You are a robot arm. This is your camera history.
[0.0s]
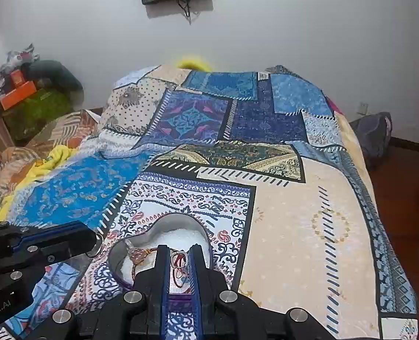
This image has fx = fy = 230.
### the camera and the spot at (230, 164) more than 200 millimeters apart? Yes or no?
yes

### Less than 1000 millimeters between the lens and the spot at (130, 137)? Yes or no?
yes

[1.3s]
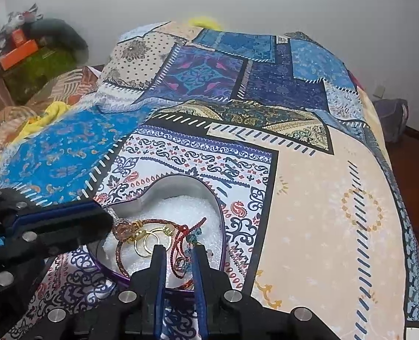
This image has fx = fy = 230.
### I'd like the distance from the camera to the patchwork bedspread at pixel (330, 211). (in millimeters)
202

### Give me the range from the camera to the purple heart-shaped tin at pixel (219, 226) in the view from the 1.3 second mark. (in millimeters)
153

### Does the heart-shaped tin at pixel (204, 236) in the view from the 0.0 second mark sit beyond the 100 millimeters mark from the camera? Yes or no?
yes

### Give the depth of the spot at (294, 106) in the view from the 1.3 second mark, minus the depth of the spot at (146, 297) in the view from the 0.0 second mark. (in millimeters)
366

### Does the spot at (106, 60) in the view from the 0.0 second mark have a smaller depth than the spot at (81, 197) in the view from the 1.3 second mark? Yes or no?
no

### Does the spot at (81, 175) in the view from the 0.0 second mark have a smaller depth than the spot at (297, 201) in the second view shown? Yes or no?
no

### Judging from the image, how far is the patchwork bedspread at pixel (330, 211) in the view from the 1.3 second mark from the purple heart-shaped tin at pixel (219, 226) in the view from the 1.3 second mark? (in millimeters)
124

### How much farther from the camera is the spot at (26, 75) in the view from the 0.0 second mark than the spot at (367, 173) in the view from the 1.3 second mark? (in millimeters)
877

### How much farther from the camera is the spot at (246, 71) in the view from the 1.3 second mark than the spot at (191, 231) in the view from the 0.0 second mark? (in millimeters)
321

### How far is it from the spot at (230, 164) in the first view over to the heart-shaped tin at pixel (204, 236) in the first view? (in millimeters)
160

